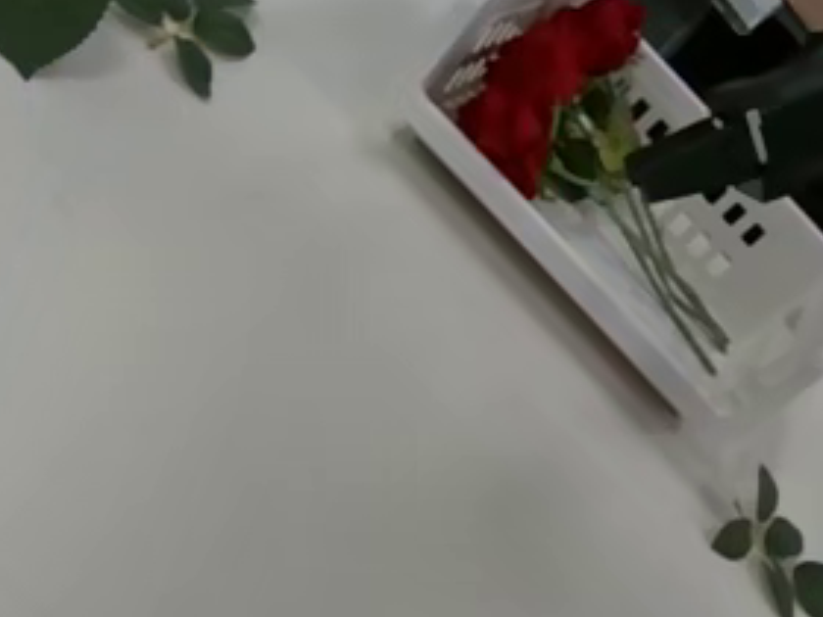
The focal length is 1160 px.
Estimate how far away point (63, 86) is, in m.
0.62
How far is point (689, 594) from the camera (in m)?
0.74
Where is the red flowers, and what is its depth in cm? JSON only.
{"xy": [551, 86], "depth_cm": 87.0}
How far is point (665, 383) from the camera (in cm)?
83.4
